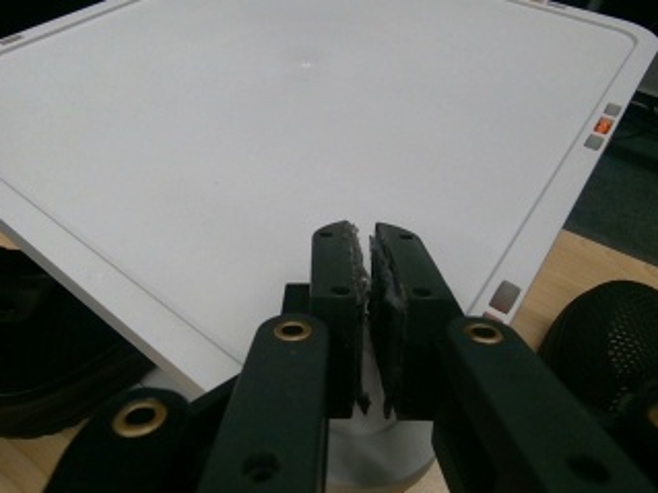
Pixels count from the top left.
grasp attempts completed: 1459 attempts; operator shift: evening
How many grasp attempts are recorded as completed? 1459 attempts
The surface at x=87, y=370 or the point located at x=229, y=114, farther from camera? The surface at x=87, y=370
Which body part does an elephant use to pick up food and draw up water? Its trunk
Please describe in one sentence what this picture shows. The picture shows a black two-fingered gripper held over an empty white tabletop with a raised rim and small coloured markings along its edge.
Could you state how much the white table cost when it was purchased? The purchase price of the table cannot be determined from the photo.
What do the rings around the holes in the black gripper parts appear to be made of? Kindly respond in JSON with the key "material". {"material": "brass-coloured metal"}
